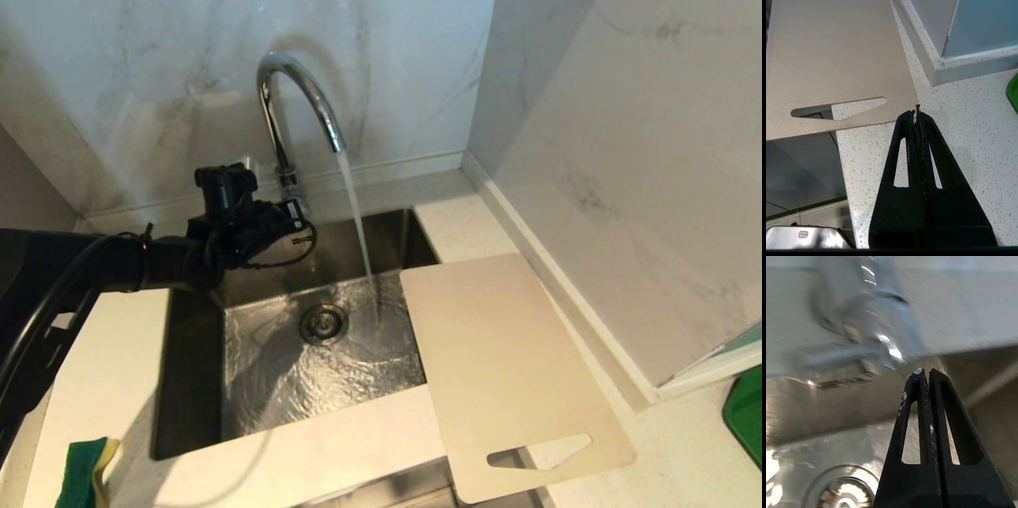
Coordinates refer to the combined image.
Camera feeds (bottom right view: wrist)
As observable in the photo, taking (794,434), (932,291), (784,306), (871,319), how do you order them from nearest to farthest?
(871,319) → (784,306) → (932,291) → (794,434)

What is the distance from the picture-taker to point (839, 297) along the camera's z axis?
0.557 ft

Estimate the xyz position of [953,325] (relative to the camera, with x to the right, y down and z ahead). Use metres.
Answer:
(0.061, -0.056, 0.272)

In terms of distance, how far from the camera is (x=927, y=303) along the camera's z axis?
273mm

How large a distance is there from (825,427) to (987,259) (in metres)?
0.29

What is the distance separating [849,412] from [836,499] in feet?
0.44

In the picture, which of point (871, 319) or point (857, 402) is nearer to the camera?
point (871, 319)

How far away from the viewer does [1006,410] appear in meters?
0.40

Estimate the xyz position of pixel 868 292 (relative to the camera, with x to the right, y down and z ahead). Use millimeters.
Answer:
(-14, -53, 165)

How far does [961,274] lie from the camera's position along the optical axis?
1.019 ft

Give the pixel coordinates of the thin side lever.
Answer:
(826, 356)

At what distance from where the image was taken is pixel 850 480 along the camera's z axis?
1.289 ft

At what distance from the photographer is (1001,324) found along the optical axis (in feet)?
0.98

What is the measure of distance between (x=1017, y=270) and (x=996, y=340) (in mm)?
126

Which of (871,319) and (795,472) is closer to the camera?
(871,319)

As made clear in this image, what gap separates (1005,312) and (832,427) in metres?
0.26

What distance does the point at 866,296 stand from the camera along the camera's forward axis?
6.47 inches

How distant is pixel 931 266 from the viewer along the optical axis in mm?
296
